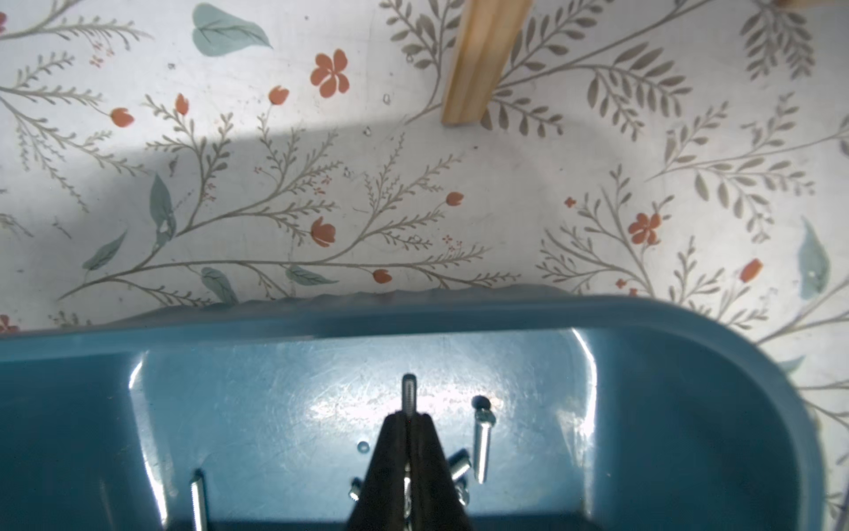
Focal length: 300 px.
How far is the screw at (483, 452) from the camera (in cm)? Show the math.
Real span ≈ 3.5 cm
Endpoints: (482, 483), (485, 409)
Span in the image = √((485 - 482)² + (483 - 409)²) = 74 px
Distance = focal length · real span / span in the image = 300 · 3.5 / 74 = 14.2 cm
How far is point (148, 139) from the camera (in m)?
0.133
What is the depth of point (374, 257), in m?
0.136
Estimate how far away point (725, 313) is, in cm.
12.9
